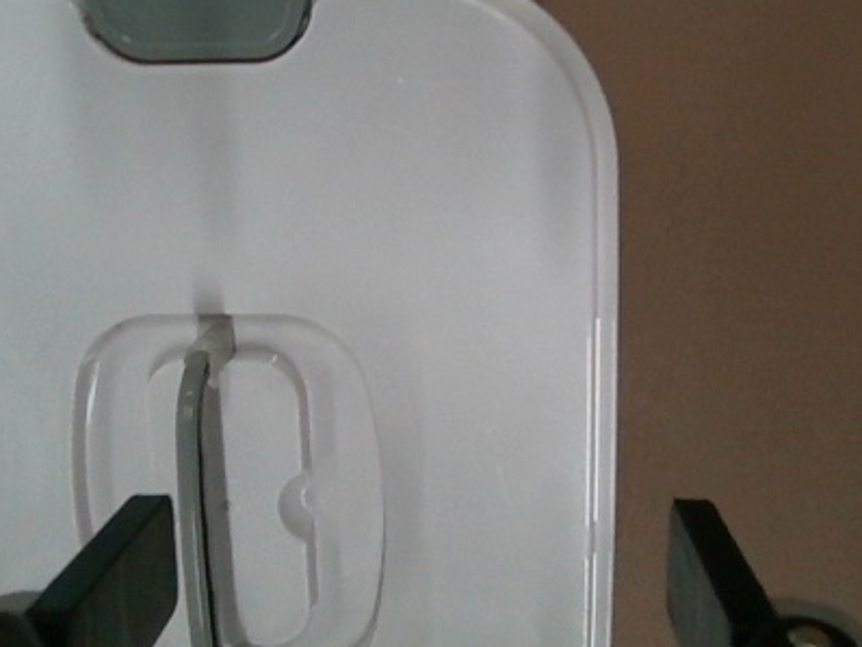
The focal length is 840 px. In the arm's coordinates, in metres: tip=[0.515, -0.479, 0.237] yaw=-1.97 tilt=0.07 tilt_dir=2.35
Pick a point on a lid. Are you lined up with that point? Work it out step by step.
Lid: pixel (291, 293)
Going straight down, the gripper lands at: (448, 390)
Gap right in the image ≈ -0.046 m
Gap up in the image ≈ 0.031 m
Image right, in the arm's axes = (cos(yaw), sin(yaw)) = (cos(-1.97), sin(-1.97)) = (-0.389, -0.921)
Image up, in the arm's axes = (-sin(yaw), cos(yaw)) = (0.921, -0.389)
Move = gap right * image right + gap up * image up = -0.046 * (-0.389, -0.921) + 0.031 * (0.921, -0.389) = (0.046, 0.030) m
Goal = tip + move = (0.515, -0.479) + (0.046, 0.030) = (0.561, -0.449) m
Length of the move = sqrt(0.046^2 + 0.030^2) = 0.055 m
Lined up (within 0.02 m)? 0.055 >= 0.02, so no
